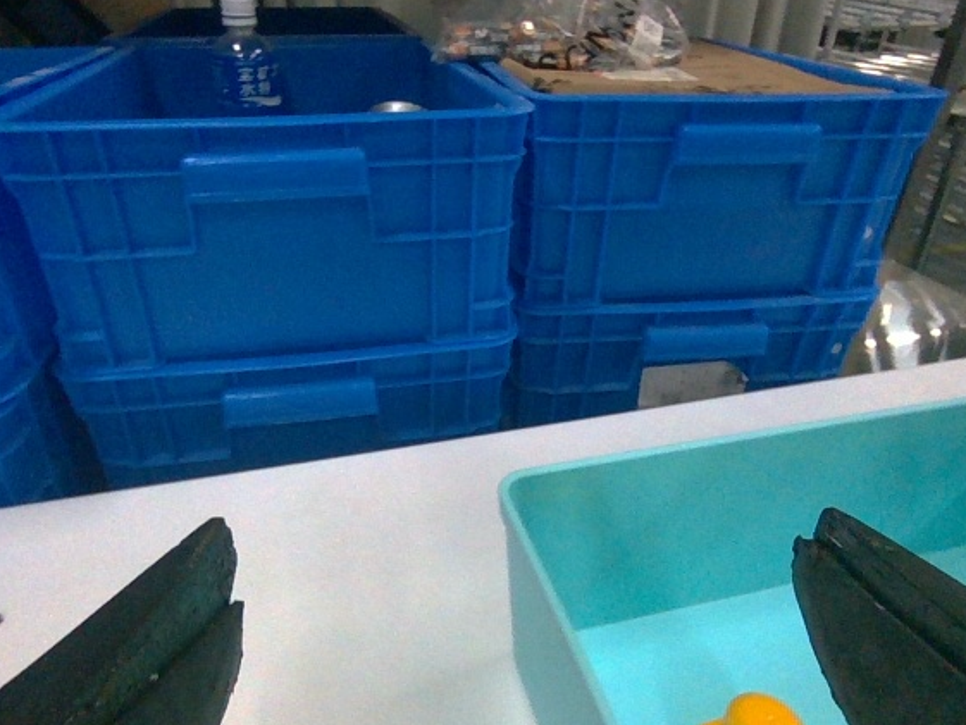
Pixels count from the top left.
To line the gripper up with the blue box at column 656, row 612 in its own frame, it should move 3.6 inches to the right and 8.4 inches down.
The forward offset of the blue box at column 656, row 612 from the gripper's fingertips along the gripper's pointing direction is 6.5 inches.
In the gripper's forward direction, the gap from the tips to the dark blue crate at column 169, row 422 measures 12.9 inches.
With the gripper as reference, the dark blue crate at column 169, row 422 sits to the left.
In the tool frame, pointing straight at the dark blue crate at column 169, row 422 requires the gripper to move down.
